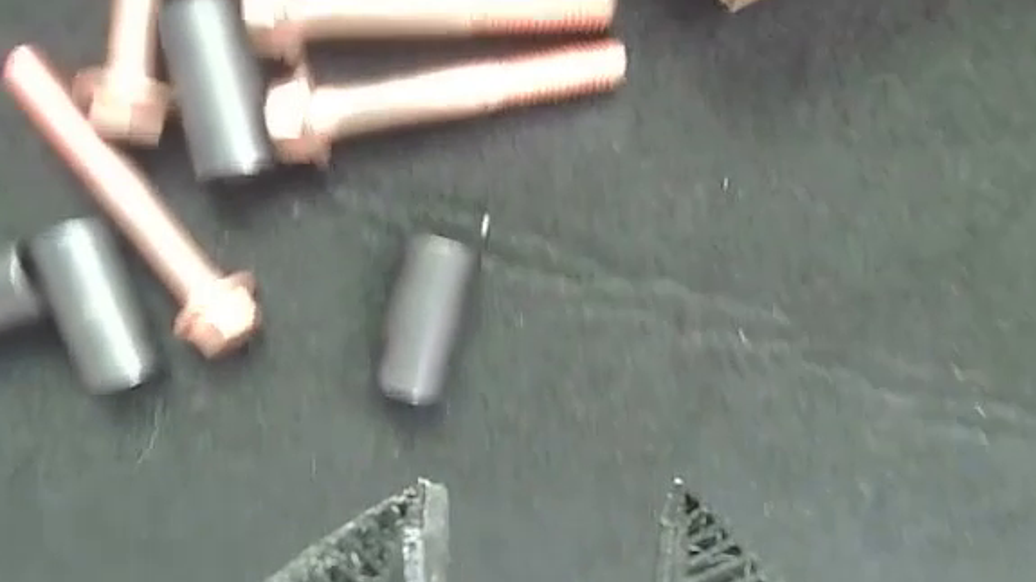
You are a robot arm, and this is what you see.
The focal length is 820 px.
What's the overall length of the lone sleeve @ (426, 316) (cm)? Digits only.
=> 4.1
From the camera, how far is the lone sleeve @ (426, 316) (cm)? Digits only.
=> 19.1
